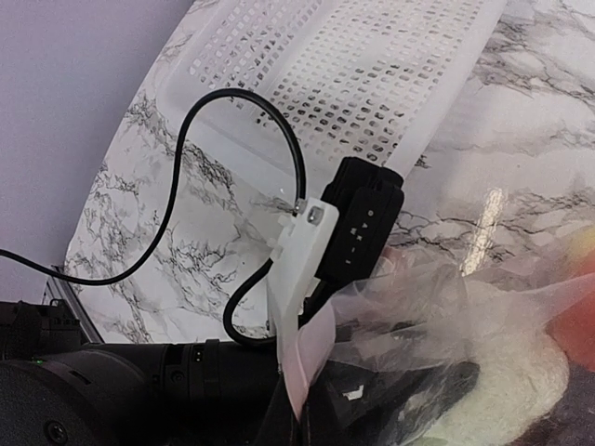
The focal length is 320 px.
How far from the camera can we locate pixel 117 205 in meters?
0.469

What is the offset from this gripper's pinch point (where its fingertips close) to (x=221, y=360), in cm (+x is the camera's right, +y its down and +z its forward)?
(-3.1, 1.0, 3.7)

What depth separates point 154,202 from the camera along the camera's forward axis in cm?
41.6

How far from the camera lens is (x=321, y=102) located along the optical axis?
31.3 centimetres

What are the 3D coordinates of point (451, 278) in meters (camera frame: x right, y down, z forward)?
(0.119, 0.043, 0.214)

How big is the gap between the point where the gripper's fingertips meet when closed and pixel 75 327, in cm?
13.0

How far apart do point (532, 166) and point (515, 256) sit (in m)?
0.074

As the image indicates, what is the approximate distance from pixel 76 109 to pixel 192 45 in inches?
16.44

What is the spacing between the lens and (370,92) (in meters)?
0.284

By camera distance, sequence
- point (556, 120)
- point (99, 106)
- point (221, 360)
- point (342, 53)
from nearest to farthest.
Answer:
point (221, 360)
point (556, 120)
point (342, 53)
point (99, 106)

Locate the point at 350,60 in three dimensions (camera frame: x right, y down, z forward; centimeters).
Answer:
(6.5, -16.9, 30.7)

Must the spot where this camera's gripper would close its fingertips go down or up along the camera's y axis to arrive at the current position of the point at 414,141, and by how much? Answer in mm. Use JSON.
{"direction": "up", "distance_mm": 92}

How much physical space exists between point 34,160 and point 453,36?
71.7 cm

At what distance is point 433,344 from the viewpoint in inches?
7.65

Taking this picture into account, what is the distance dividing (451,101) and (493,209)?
112mm

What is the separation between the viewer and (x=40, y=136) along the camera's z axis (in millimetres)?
487

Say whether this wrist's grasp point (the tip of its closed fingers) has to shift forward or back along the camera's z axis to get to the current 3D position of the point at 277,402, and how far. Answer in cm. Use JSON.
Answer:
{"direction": "back", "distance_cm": 2.1}

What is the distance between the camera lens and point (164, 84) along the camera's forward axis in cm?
28.6

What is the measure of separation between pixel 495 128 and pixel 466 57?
0.355 feet

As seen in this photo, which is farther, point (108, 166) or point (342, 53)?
point (108, 166)

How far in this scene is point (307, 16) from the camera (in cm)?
33.2

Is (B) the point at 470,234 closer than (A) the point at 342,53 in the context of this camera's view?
Yes

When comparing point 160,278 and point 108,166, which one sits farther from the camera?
point 108,166

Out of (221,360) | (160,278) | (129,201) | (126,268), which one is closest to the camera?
(221,360)

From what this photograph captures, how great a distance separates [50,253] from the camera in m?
0.579

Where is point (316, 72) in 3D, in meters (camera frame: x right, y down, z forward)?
(0.029, -0.162, 0.323)
